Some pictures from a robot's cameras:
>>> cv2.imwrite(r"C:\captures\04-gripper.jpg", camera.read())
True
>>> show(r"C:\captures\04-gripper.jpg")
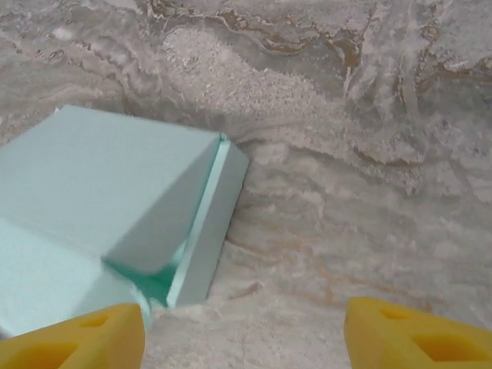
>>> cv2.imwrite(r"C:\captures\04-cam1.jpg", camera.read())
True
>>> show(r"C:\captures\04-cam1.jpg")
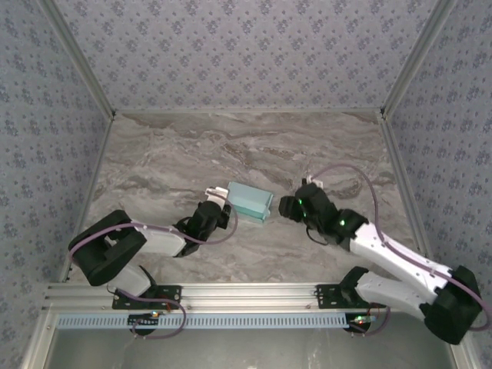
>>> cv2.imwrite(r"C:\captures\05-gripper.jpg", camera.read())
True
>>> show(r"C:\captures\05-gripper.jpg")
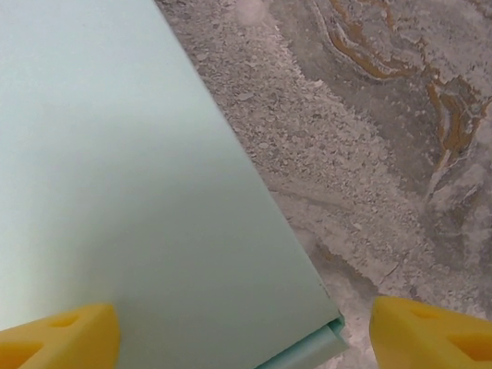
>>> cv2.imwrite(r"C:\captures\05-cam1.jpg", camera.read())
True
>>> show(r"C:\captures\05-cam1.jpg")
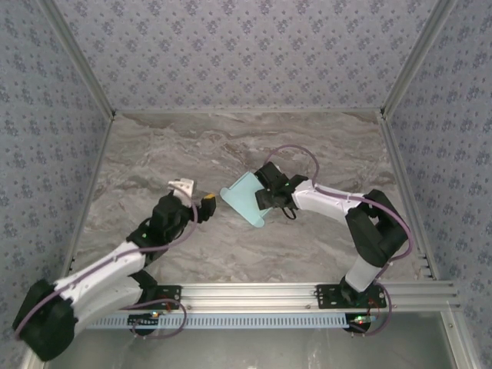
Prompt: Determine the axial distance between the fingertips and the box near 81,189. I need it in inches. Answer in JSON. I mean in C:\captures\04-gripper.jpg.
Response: {"value_in": 4.0}

